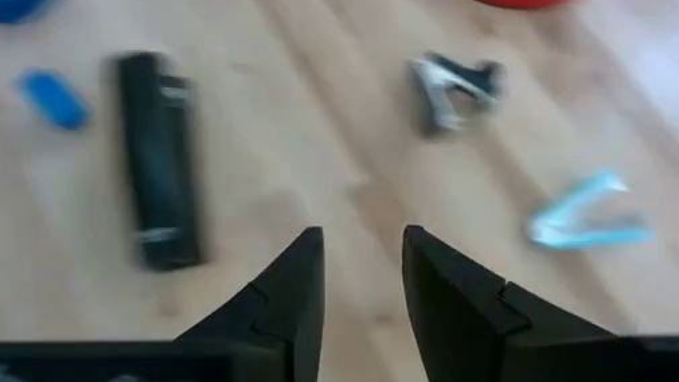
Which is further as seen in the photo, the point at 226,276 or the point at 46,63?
the point at 46,63

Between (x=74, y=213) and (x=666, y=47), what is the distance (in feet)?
1.310

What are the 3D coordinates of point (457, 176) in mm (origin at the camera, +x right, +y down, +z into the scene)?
(72, -9, 271)

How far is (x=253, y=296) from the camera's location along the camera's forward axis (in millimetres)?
72

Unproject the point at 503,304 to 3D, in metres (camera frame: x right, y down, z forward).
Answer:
(0.026, 0.018, 0.071)

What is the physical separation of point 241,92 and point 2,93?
15.7cm

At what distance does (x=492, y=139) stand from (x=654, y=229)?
10.8 cm

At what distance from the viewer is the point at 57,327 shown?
24.4cm

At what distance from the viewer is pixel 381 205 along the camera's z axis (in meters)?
0.266

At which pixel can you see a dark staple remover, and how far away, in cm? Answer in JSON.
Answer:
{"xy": [455, 82], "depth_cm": 26.8}

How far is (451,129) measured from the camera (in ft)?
0.905

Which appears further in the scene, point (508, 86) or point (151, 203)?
point (508, 86)

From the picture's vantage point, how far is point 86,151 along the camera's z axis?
270mm

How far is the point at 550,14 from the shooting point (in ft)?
0.988

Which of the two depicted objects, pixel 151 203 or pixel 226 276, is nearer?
pixel 151 203

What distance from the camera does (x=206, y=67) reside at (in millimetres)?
286

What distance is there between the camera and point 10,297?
247 millimetres

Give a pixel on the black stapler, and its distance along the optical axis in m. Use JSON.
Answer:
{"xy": [159, 158], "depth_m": 0.225}

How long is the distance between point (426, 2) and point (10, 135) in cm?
28.8
